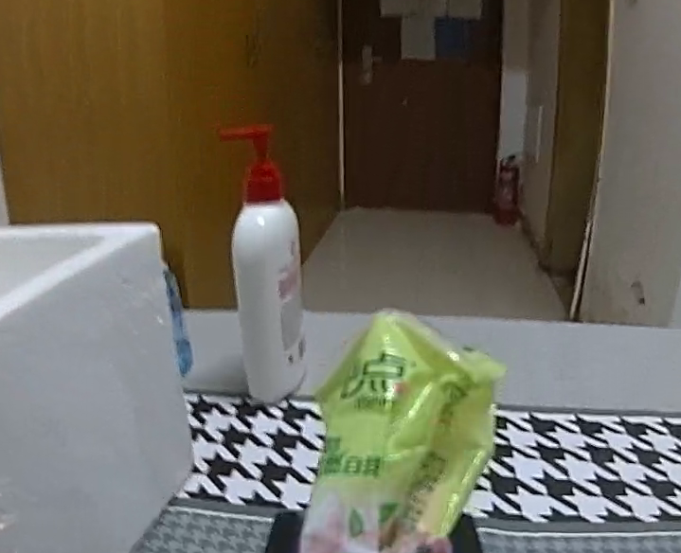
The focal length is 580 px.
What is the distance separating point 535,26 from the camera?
315.2cm

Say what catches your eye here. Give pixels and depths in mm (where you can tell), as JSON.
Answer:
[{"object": "white pump bottle", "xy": [268, 295], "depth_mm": 398}, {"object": "crumpled green-and-clear plastic bag", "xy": [401, 456]}]

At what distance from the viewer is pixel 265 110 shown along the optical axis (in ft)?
7.33

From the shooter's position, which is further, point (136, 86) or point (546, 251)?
point (546, 251)

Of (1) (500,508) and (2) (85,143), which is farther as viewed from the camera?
(2) (85,143)

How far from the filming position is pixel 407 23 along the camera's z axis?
355.0 cm

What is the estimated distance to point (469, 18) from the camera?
11.372 ft

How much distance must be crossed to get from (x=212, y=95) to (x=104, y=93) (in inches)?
14.95

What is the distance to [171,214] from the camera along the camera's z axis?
150.1cm

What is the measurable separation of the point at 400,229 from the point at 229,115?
1872 mm

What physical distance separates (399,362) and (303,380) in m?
0.36

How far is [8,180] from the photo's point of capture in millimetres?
1539

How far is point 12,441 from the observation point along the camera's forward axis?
20.4 centimetres

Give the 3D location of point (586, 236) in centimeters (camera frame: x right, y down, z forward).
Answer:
(90.8, -17.4, 203.0)

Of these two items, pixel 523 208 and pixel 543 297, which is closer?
pixel 543 297

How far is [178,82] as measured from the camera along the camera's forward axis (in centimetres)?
145.6

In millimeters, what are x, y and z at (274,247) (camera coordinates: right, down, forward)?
(-45, -20, 393)

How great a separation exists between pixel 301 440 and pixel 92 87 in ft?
4.47
